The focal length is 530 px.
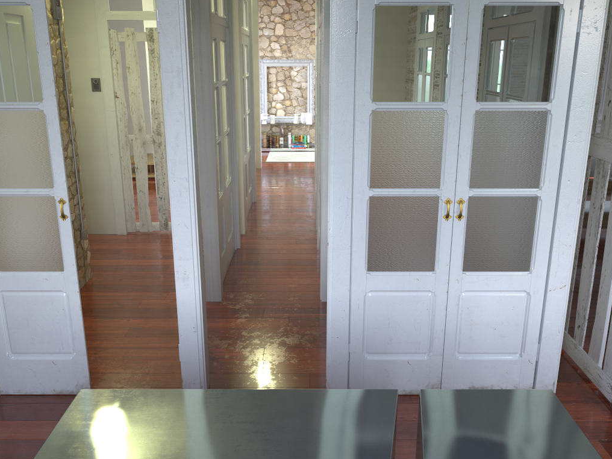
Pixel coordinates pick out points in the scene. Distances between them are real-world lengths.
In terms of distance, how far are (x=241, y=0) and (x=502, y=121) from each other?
4053 mm

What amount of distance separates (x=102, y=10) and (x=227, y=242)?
101 inches

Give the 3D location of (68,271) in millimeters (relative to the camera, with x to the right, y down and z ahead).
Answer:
(-1246, 222, 2813)

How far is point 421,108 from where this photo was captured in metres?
2.56

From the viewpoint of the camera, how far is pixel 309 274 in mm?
4671

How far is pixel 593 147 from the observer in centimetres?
304

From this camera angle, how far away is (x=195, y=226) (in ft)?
8.99

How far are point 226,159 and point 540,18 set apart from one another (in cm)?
309

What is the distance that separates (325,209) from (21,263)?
79.3 inches

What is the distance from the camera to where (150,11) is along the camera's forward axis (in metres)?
5.03

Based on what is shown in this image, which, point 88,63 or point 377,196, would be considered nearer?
point 377,196

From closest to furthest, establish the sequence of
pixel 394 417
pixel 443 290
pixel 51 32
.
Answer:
pixel 394 417 → pixel 443 290 → pixel 51 32

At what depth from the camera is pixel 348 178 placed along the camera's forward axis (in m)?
2.65

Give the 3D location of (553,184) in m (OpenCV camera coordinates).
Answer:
(1.24, -0.23, 2.66)

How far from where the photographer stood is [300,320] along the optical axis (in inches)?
153

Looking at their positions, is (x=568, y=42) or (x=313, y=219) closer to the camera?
(x=568, y=42)

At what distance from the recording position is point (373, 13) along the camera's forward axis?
242cm

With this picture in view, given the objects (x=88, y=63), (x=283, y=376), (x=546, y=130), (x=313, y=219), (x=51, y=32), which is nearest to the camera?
(x=546, y=130)

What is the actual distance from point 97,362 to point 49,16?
2433 millimetres

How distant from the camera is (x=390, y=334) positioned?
116 inches

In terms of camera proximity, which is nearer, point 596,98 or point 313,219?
point 596,98

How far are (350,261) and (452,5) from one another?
134cm

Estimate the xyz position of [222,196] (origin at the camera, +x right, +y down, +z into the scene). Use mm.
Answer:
(-696, -275, 4441)
